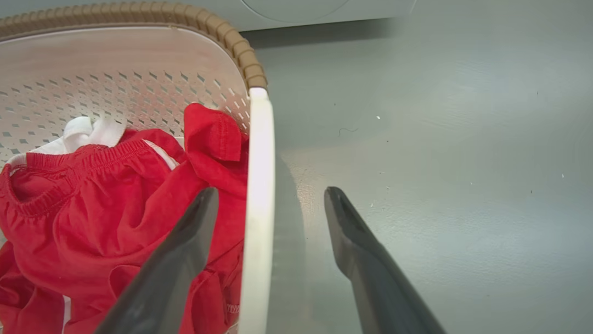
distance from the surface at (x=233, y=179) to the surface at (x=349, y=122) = 13 cm.
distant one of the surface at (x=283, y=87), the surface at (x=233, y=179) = The surface at (x=283, y=87).
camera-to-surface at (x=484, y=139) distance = 25 cm.
